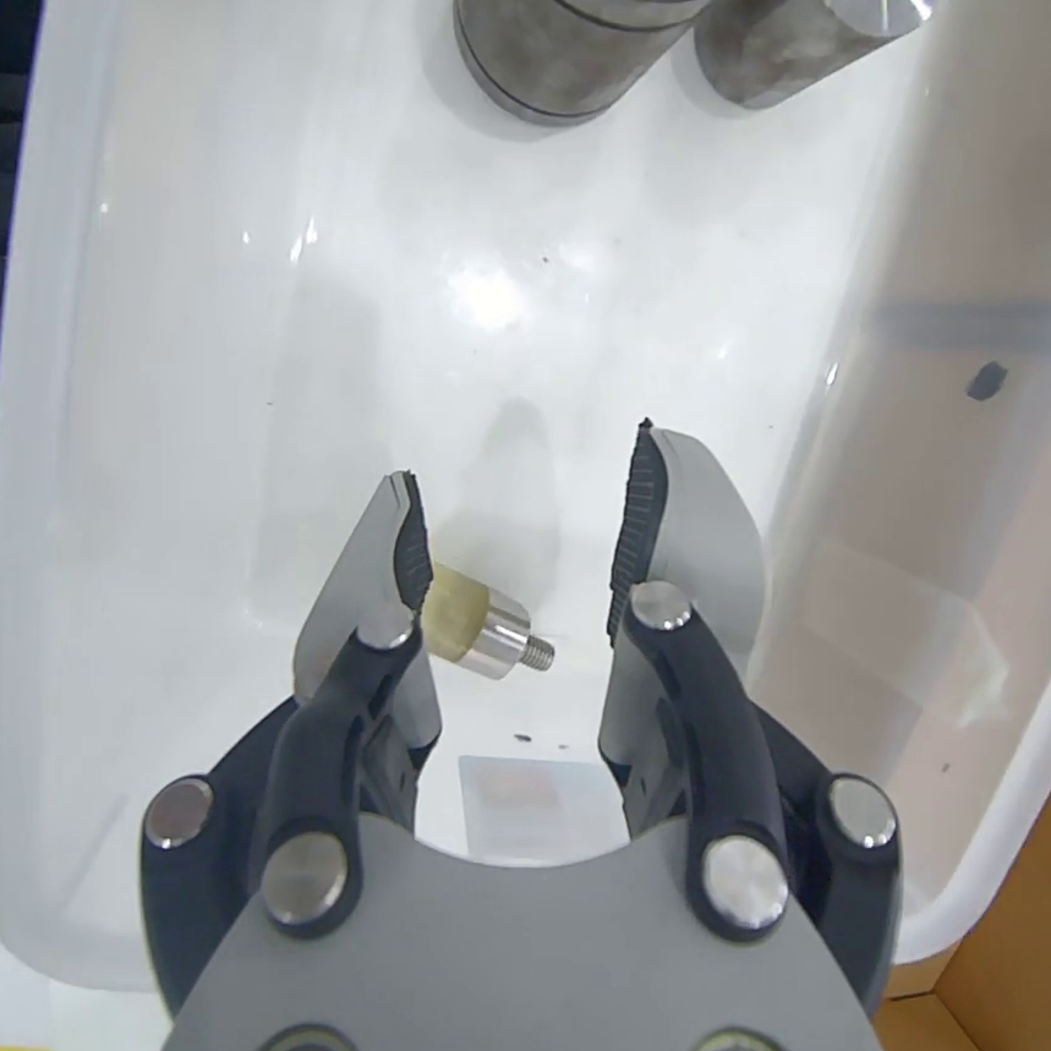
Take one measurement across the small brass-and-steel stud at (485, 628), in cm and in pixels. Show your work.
Physical size: about 2.4 cm
Edges: (469, 669), (500, 593)
Size in the image = sqrt((500 - 469)^2 + (669 - 593)^2) = 82 px
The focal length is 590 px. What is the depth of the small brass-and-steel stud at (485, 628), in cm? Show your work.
Distance = focal length * physical size / size in the image = 590 * 2.4 / 82 = 17.3 cm
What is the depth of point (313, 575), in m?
0.178
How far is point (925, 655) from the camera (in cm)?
14.6
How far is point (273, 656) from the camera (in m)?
0.179
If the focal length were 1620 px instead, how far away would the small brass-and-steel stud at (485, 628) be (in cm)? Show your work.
Distance = focal length * physical size / size in the image = 1620 * 2.4 / 82 = 47.4 cm
